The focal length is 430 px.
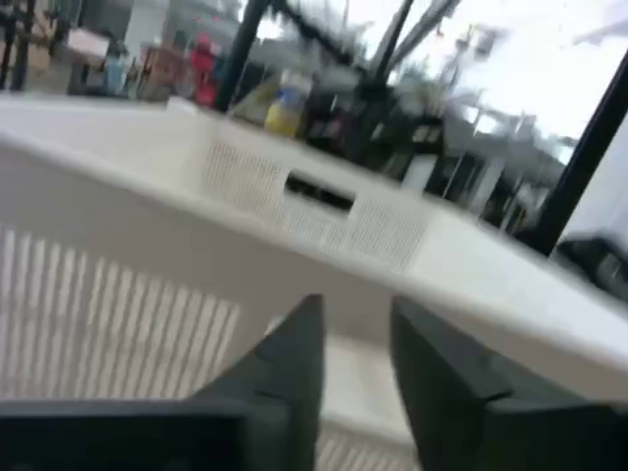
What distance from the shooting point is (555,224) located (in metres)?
0.727

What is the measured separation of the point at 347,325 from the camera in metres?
0.119

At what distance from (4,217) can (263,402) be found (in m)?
0.096

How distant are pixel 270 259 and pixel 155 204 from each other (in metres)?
0.033

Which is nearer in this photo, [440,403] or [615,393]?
[440,403]

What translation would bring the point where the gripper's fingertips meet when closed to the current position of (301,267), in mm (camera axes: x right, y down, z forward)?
(-15, -11, 7)

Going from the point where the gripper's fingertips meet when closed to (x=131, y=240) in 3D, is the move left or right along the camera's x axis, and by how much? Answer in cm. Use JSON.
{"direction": "left", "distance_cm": 6.0}

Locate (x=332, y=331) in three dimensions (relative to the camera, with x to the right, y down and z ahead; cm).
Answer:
(0.5, 2.7, 12.0)

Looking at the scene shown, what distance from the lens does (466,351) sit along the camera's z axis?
0.073m

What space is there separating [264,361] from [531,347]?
9.1 cm

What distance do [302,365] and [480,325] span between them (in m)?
0.071

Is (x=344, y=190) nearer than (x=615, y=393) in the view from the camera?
No

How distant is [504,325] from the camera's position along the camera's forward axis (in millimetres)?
121

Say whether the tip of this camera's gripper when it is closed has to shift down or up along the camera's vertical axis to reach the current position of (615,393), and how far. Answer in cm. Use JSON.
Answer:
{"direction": "down", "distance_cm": 2.9}

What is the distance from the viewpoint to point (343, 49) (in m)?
1.113

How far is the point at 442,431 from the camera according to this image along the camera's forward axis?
0.071 metres

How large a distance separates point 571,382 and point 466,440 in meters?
0.084

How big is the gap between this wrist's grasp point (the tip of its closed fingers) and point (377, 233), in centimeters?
35.8

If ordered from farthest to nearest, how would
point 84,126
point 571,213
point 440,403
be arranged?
point 571,213
point 84,126
point 440,403

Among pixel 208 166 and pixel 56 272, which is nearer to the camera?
pixel 56 272

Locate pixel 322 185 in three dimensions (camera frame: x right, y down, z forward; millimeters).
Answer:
(9, -53, 451)

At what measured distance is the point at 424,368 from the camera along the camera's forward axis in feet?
0.260

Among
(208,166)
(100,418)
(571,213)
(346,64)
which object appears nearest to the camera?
(100,418)

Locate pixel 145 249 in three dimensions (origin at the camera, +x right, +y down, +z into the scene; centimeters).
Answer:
(-4.5, 0.4, 11.4)

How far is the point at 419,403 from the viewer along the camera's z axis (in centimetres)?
8.2

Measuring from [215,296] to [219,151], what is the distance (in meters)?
0.337

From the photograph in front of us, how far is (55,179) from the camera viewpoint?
0.351 feet
